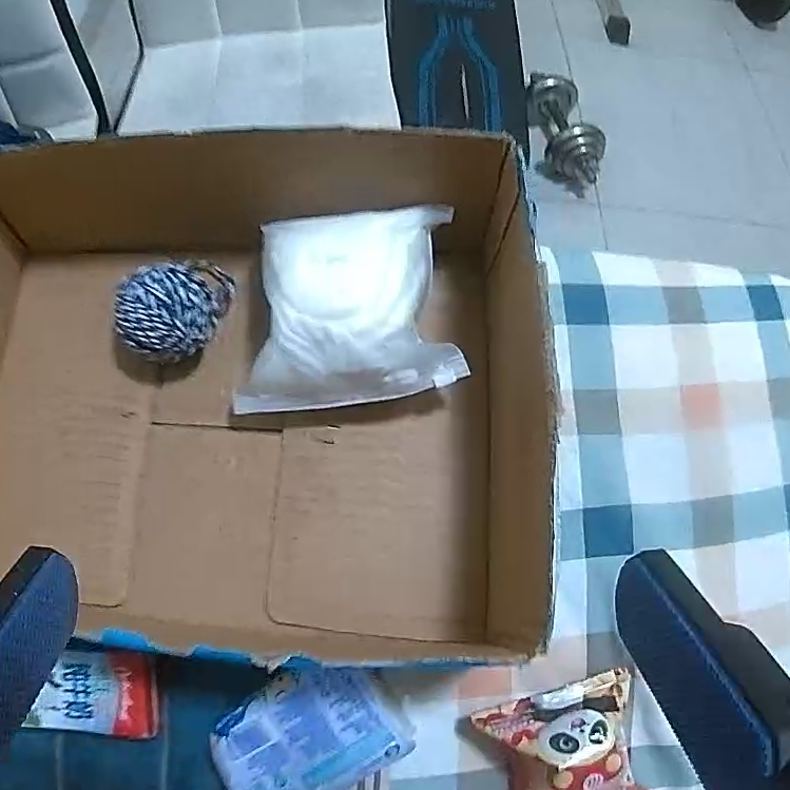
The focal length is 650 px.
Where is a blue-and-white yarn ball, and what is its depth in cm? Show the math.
Position in the image: (169, 309)
Opposite edges: (175, 262), (175, 367)
Size in the image = 367 - 262 = 105 px
Real size ≈ 6.0 cm
Depth = focal length * real size / size in the image = 650 * 6.0 / 105 = 37.1 cm
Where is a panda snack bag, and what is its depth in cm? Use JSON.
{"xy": [565, 754], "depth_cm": 26.0}
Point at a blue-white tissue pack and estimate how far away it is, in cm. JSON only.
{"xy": [306, 743], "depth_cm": 27.9}
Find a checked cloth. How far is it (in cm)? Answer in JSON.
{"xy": [677, 389], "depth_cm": 36.9}
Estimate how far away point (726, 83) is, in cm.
142.8
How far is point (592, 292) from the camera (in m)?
0.397
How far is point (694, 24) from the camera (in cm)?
152.4
